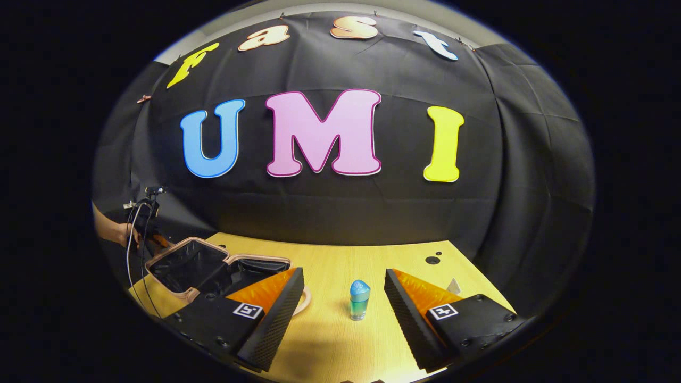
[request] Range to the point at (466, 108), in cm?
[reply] 43.7 cm
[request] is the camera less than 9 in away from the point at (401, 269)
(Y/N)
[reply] N
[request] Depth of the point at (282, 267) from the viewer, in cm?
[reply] 43.8 cm
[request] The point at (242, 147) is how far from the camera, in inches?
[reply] 18.7 in
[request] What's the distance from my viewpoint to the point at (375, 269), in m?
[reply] 0.507 m
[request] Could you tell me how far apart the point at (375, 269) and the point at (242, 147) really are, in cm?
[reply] 64.0 cm
